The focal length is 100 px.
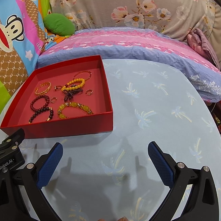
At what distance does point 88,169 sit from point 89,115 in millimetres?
81

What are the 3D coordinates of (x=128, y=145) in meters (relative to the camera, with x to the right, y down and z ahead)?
(0.029, 0.056, 0.162)

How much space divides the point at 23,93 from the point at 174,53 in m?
0.656

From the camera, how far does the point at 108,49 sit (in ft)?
1.327

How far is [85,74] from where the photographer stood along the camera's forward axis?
30.8 centimetres

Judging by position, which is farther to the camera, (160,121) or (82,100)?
(82,100)

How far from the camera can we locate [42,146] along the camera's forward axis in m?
0.159

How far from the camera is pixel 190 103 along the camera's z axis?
22.0 cm

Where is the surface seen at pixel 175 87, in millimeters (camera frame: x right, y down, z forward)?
(190, -69, 262)

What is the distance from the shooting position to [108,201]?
104mm

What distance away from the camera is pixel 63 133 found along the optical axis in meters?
0.163

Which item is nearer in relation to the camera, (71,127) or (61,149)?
(61,149)

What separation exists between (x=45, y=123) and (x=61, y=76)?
23.1 cm

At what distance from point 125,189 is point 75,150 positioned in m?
0.098

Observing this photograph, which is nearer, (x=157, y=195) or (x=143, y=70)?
(x=157, y=195)

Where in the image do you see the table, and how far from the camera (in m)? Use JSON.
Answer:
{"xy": [156, 105], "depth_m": 0.216}

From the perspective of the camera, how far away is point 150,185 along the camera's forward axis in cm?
11.7

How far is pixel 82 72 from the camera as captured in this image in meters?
0.316
